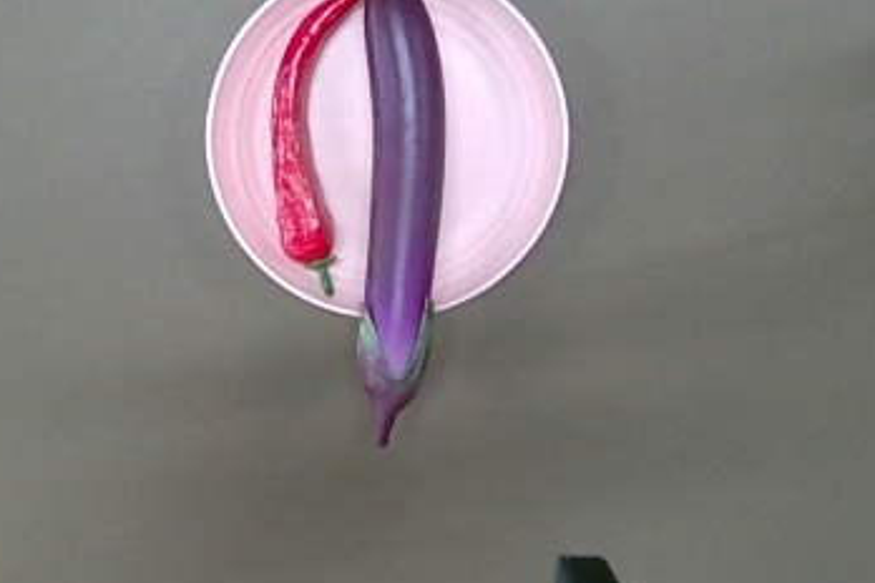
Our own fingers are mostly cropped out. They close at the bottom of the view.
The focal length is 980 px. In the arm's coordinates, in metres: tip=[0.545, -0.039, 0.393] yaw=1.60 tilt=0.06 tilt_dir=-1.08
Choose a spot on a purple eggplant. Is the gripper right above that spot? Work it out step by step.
Purple eggplant: at (401, 36)
Where the gripper would land: (352, 238)
Offset right in the image ~ 0.029 m
Offset up in the image ~ 0.110 m
Image right, in the arm's axes = (cos(yaw), sin(yaw)) = (cos(1.60), sin(1.60)) = (-0.029, 1.000)
Image up, in the arm's axes = (-sin(yaw), cos(yaw)) = (-1.000, -0.029)
Move = offset right * image right + offset up * image up = 0.029 * (-0.029, 1.000) + 0.110 * (-1.000, -0.029) = (-0.111, 0.026) m
Goal = tip + move = (0.545, -0.039) + (-0.111, 0.026) = (0.434, -0.013) m
Length of the move = sqrt((-0.111)**2 + 0.026**2) = 0.114 m
Lined up (within 0.02 m)? 0.114 >= 0.02, so no
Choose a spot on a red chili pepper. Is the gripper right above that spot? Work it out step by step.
Red chili pepper: at (305, 222)
Where the gripper would land: (352, 238)
Offset right in the image ~ -0.025 m
Offset up in the image ~ 0.012 m
Image right, in the arm's axes = (cos(yaw), sin(yaw)) = (cos(1.60), sin(1.60)) = (-0.029, 1.000)
Image up, in the arm's axes = (-sin(yaw), cos(yaw)) = (-1.000, -0.029)
Move = offset right * image right + offset up * image up = -0.025 * (-0.029, 1.000) + 0.012 * (-1.000, -0.029) = (-0.011, -0.025) m
Goal = tip + move = (0.545, -0.039) + (-0.011, -0.025) = (0.534, -0.064) m
Length of the move = sqrt((-0.011)**2 + (-0.025)**2) = 0.027 m
Lined up (within 0.02 m)? 0.027 >= 0.02, so no
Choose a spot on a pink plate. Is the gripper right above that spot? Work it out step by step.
Pink plate: at (506, 96)
Where the gripper would land: (352, 238)
Offset right in the image ~ 0.087 m
Offset up in the image ~ 0.077 m
Image right, in the arm's axes = (cos(yaw), sin(yaw)) = (cos(1.60), sin(1.60)) = (-0.029, 1.000)
Image up, in the arm's axes = (-sin(yaw), cos(yaw)) = (-1.000, -0.029)
Move = offset right * image right + offset up * image up = 0.087 * (-0.029, 1.000) + 0.077 * (-1.000, -0.029) = (-0.080, 0.085) m
Goal = tip + move = (0.545, -0.039) + (-0.080, 0.085) = (0.465, 0.046) m
Length of the move = sqrt((-0.080)**2 + 0.085**2) = 0.117 m
Lined up (within 0.02 m)? 0.117 >= 0.02, so no
